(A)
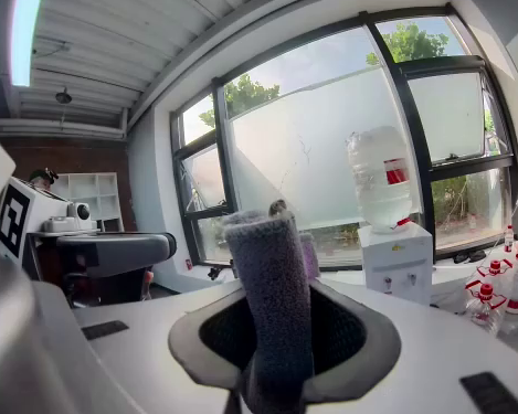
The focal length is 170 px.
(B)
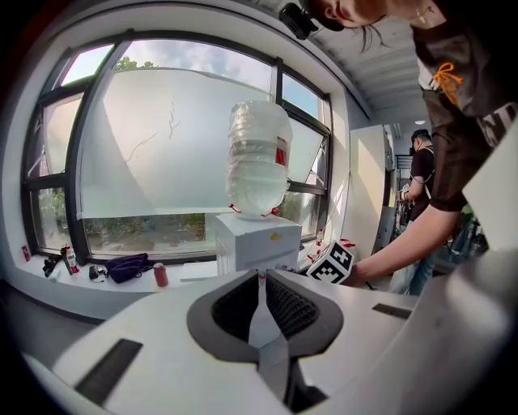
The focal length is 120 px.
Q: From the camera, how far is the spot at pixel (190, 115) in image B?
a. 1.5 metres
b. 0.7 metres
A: b. 0.7 metres
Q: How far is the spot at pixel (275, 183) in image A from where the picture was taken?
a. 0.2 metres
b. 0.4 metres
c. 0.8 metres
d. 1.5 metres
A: d. 1.5 metres
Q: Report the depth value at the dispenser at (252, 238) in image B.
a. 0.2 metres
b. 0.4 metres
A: b. 0.4 metres
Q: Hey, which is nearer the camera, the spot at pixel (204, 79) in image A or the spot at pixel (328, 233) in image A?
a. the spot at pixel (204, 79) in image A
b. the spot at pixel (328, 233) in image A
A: b. the spot at pixel (328, 233) in image A
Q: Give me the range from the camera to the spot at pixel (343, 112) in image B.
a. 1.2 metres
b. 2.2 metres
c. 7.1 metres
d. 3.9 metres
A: a. 1.2 metres
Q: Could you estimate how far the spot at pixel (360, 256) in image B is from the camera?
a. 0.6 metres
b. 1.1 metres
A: b. 1.1 metres
